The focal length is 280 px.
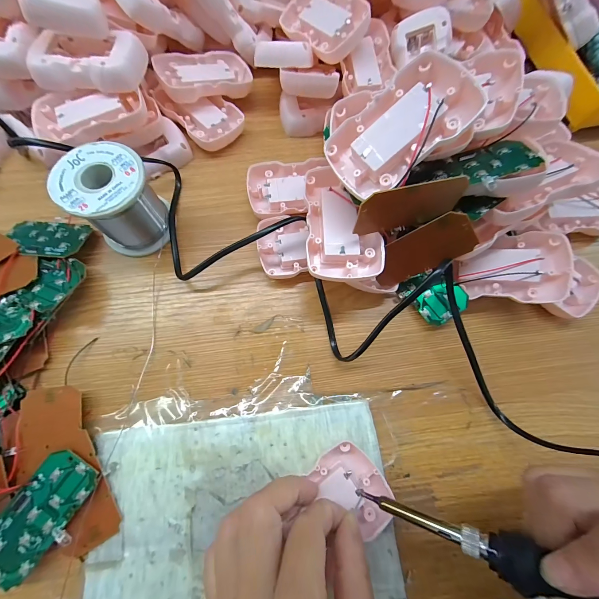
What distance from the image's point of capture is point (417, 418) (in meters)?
0.217

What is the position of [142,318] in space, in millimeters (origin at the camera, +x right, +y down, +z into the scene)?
(-129, 16, 231)

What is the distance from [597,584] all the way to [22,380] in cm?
34.5

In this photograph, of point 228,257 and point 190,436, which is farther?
point 228,257

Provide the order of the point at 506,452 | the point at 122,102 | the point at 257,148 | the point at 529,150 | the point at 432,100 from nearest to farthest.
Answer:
1. the point at 432,100
2. the point at 529,150
3. the point at 506,452
4. the point at 122,102
5. the point at 257,148

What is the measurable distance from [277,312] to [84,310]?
15.9 centimetres

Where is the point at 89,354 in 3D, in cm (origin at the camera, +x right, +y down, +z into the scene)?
(-16.7, 4.3, 22.2)

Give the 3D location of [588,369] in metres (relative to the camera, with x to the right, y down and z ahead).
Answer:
(0.240, 0.058, 0.233)

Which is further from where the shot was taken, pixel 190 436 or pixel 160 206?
pixel 160 206

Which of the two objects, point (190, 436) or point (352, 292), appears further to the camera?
point (352, 292)

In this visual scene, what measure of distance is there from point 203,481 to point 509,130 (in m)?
0.318

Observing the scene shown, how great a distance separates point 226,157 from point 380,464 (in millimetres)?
303

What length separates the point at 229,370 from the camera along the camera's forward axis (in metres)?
0.222

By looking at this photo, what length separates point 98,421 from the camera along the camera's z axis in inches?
8.17

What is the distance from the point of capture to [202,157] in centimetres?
28.0

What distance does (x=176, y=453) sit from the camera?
0.199 metres

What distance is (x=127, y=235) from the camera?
0.765ft

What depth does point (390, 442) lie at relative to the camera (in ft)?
0.691

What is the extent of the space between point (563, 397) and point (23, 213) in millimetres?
520

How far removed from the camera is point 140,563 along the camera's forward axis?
0.181 metres

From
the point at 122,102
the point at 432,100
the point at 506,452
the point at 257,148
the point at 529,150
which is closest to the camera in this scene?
the point at 432,100

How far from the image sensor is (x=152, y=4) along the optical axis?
9.42 inches

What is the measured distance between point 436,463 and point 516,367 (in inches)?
4.09
